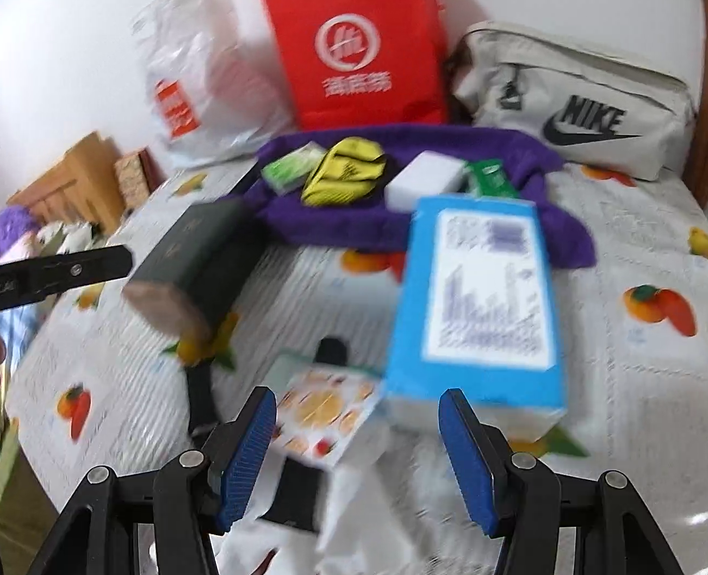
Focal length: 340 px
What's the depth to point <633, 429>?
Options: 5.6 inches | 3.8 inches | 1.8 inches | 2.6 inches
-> 5.6 inches
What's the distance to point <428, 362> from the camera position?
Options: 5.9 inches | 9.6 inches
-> 5.9 inches
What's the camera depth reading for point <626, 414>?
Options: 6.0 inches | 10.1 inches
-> 6.0 inches
